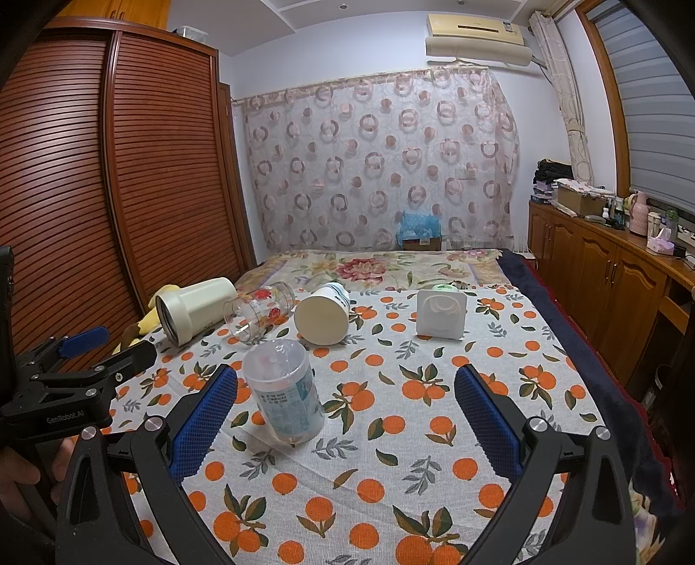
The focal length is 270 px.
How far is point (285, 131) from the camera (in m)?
1.98
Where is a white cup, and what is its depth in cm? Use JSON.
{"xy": [322, 316], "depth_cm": 33.5}
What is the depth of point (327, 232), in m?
2.30
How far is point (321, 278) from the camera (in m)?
1.30
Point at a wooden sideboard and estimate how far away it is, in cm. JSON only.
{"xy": [573, 248], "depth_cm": 120.6}
